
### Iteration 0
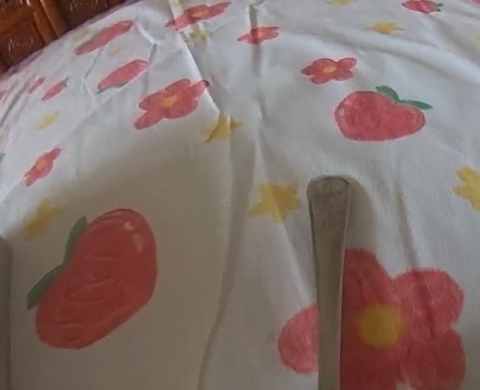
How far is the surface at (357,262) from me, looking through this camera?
0.152 meters
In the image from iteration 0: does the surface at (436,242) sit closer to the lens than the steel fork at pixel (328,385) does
Nope
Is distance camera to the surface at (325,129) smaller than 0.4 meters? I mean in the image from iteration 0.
Yep

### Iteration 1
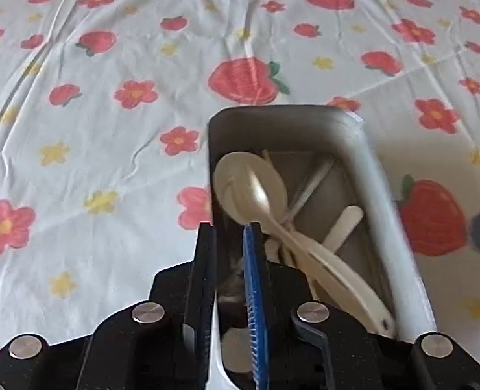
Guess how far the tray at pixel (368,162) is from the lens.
0.289 meters
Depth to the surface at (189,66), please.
0.412 meters
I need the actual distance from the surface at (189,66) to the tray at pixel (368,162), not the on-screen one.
0.226 meters
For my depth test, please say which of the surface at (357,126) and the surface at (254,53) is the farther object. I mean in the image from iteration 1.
The surface at (254,53)

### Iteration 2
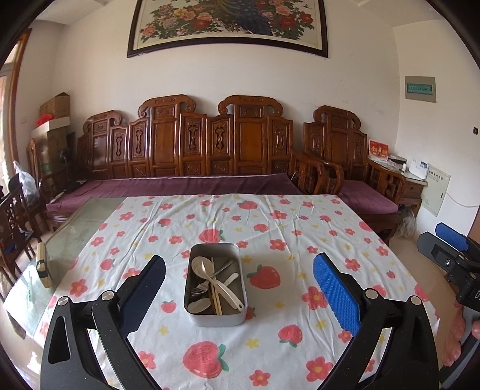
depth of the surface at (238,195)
0.844 meters
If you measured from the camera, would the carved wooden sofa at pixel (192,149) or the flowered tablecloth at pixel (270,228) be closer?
The flowered tablecloth
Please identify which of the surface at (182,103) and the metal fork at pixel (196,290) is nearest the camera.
The metal fork at pixel (196,290)

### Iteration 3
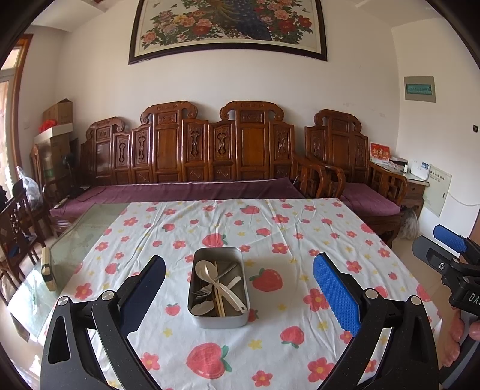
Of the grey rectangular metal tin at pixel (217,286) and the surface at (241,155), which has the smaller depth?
The grey rectangular metal tin at pixel (217,286)
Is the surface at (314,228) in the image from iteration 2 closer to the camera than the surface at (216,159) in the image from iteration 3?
Yep
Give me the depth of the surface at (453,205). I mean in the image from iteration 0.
0.157 meters
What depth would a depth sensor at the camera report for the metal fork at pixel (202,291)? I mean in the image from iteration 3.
0.395 meters
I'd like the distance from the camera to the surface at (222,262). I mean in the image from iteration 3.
0.492 meters
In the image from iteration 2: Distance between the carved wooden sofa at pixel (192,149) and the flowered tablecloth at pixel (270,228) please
1.036 meters
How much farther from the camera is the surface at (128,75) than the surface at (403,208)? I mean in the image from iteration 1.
0.084 meters
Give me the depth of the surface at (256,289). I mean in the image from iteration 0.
0.157 meters
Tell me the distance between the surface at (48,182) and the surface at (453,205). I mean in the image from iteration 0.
0.254 meters
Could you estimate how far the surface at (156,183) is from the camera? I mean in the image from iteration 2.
1.263 meters
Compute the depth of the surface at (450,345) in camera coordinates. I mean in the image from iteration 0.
0.118 meters
